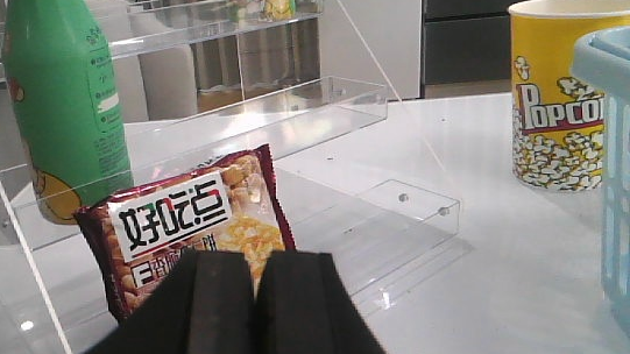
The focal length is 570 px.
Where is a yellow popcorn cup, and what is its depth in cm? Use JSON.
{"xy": [558, 110], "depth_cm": 54.0}
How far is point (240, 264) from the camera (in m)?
0.110
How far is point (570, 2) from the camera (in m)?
0.586
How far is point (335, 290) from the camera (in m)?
0.100
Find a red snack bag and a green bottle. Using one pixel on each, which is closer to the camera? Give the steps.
Red snack bag: pixel (219, 206), depth ≈ 38.1 cm
Green bottle: pixel (56, 59), depth ≈ 34.3 cm
Comparison: 34.3 < 38.1
Answer: green bottle
